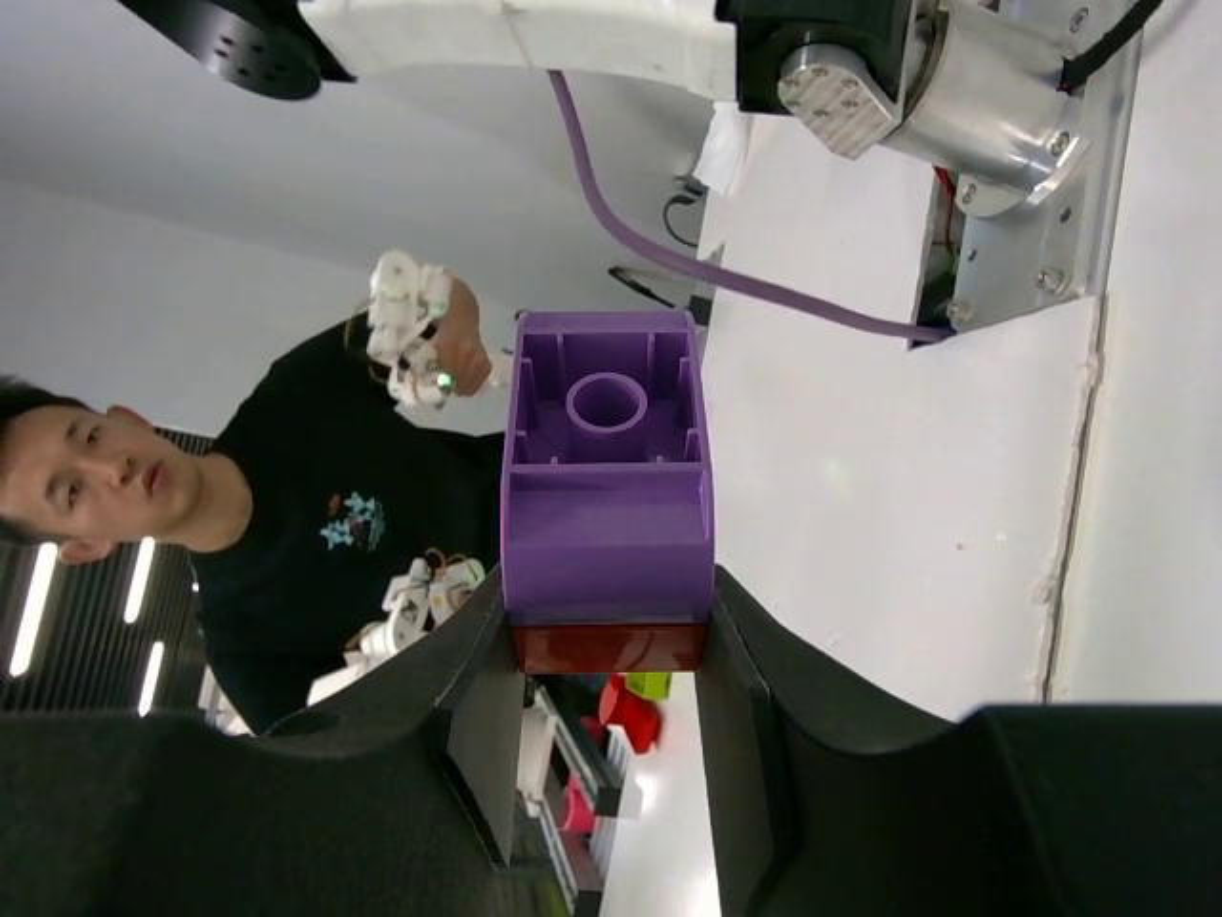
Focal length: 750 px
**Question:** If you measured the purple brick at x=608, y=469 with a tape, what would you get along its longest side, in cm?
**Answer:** approx. 5.4 cm

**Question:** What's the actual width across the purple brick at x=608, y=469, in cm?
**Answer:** approx. 3.1 cm

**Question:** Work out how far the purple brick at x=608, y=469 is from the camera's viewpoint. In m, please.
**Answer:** approx. 0.113 m

